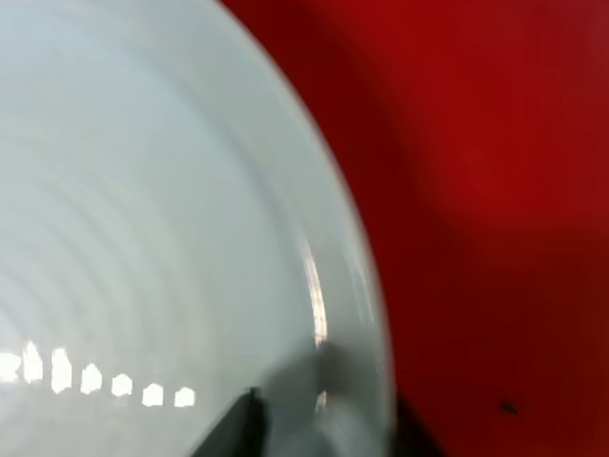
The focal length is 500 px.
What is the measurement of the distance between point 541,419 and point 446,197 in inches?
1.86

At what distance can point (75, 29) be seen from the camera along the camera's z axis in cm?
10.1

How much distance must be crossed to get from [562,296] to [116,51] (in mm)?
99

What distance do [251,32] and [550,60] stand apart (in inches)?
2.28

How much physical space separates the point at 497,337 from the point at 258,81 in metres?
0.068

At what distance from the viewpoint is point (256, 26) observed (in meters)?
0.101

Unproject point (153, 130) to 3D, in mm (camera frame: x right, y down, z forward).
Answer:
(-30, -19, 100)

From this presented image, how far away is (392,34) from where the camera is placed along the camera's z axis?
9.6 cm

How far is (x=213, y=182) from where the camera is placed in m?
0.097

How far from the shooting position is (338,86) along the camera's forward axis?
0.323 ft

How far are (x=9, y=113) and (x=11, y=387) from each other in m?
0.060

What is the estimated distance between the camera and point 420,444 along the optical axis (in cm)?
7.0

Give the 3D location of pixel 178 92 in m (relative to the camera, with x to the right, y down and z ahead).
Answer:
(-0.024, -0.026, 0.098)

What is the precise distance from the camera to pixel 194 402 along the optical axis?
10.2 centimetres

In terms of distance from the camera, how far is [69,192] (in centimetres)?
10.4

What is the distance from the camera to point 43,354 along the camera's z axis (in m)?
0.108

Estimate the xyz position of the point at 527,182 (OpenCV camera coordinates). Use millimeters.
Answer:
(42, -9, 92)

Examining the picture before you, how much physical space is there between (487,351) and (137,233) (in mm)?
74
